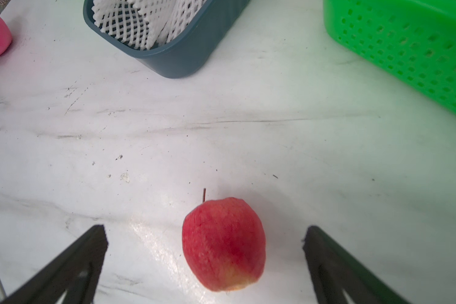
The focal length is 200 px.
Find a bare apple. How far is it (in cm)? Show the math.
Pixel: (224, 253)
Opposite edges: (183, 250), (265, 239)
Size in pixels = √((265 − 183)² + (250 − 239)²) = 83 px
True size ≈ 5.6 cm
Depth = focal length × true size ÷ size in pixels = 200 × 5.6 ÷ 83 = 13.5 cm
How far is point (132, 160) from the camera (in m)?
0.23
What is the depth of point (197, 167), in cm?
20.7
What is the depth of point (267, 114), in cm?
20.0
